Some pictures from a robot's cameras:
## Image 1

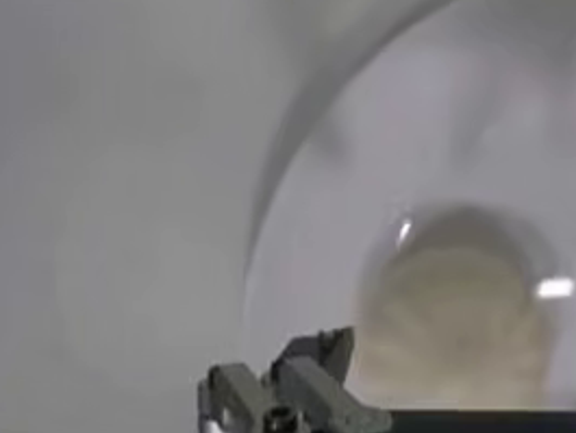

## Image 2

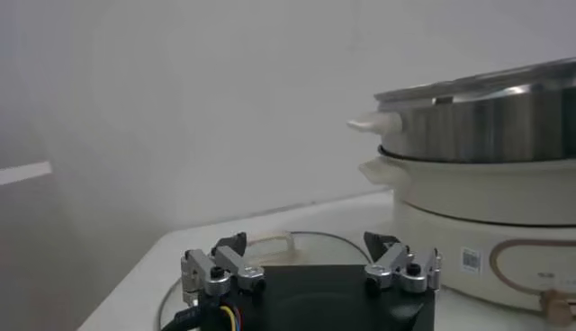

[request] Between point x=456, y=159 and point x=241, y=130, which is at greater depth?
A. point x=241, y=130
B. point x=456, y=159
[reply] A
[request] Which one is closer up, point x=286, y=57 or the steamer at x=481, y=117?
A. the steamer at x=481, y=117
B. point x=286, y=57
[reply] A
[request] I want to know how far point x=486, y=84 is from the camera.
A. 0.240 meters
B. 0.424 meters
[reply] A
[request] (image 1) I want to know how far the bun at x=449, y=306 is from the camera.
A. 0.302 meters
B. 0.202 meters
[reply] A
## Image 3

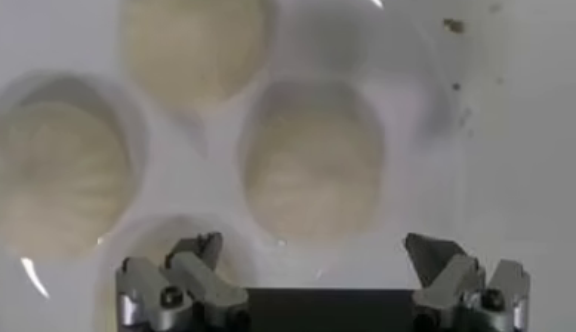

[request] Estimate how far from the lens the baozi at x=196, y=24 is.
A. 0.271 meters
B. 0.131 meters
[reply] A
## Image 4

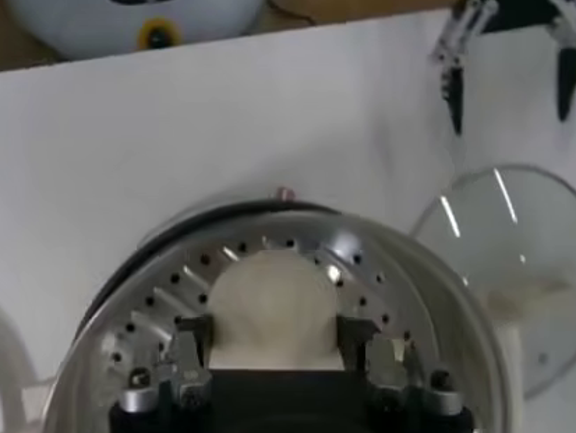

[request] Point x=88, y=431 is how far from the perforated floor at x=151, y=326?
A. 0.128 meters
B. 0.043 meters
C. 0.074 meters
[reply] C
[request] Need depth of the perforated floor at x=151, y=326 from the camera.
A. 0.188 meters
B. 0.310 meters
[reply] B
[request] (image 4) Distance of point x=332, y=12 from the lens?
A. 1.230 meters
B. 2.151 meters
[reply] A
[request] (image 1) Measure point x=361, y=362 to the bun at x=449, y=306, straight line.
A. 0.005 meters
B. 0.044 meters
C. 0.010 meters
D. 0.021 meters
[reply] B
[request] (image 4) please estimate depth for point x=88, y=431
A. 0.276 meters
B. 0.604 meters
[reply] A
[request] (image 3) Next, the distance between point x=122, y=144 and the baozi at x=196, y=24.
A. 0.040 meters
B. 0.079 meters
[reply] B
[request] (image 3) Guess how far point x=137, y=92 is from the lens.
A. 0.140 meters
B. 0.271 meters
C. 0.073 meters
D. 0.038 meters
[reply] B
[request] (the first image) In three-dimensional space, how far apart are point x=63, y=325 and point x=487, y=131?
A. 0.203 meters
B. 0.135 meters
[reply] A
